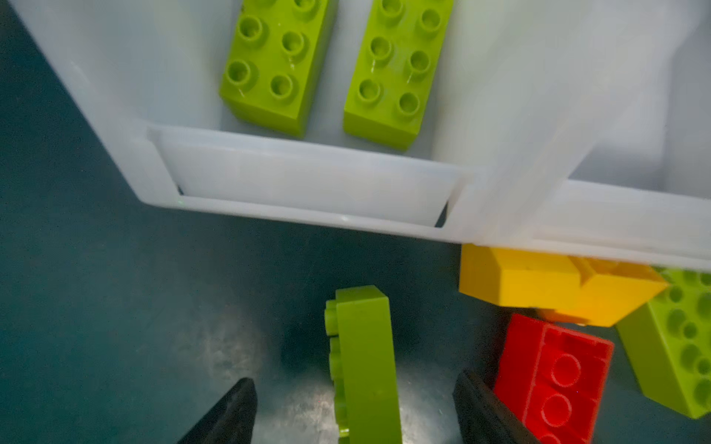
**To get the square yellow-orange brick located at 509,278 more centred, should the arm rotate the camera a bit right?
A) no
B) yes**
B)

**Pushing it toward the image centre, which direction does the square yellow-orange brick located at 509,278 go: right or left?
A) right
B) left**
B)

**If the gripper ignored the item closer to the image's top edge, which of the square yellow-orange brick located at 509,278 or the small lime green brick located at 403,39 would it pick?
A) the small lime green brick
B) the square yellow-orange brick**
B)

